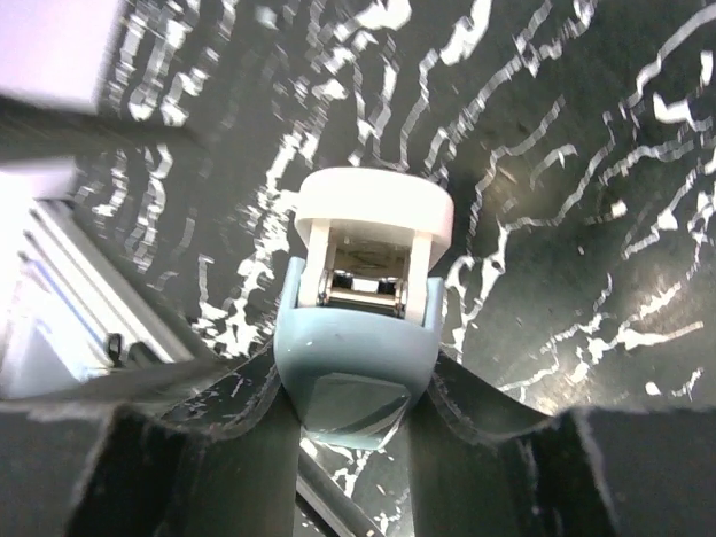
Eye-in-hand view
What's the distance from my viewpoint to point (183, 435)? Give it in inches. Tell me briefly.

Around 1.7 inches.

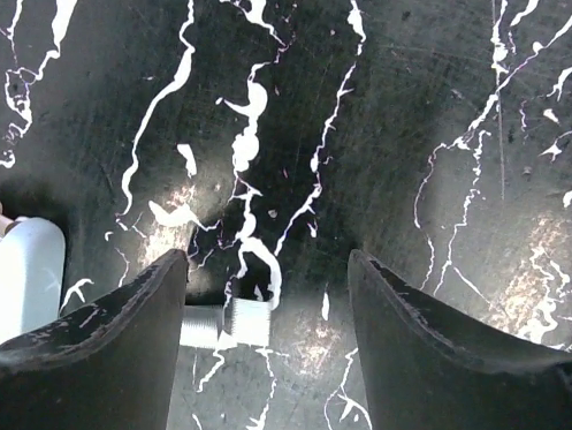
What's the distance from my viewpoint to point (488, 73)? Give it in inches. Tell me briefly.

Around 5.3 inches.

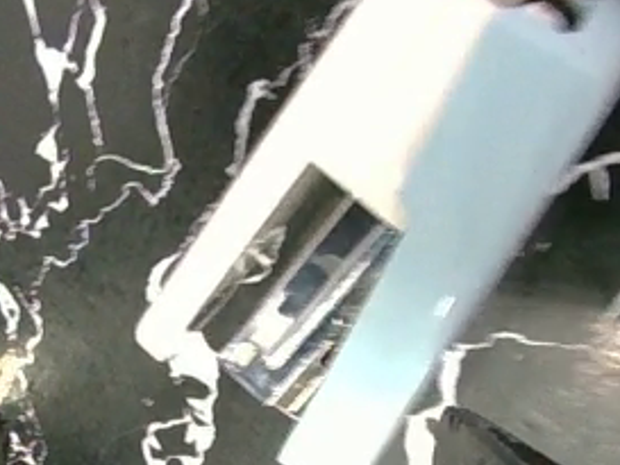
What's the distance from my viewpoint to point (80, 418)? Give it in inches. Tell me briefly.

Around 9.5 inches.

